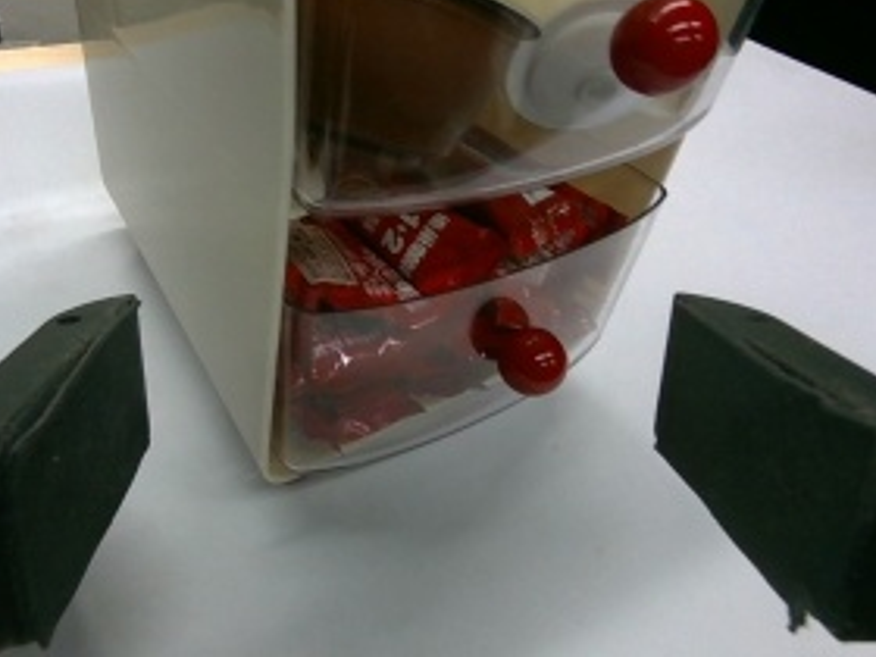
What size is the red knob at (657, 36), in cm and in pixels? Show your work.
Real size ≈ 1.6 cm
Edge pixels: (631, 10), (697, 76)
Apparent size = √((697 - 631)² + (76 - 10)²) = 93 px
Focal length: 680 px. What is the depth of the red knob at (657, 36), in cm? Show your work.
Depth = focal length · real size / apparent size = 680 · 1.6 / 93 = 11.7 cm
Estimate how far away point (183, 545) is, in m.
0.183
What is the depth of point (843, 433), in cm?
6.7
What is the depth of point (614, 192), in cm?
19.3
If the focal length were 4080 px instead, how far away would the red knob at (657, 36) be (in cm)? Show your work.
Depth = focal length · real size / apparent size = 4080 · 1.6 / 93 = 70.2 cm
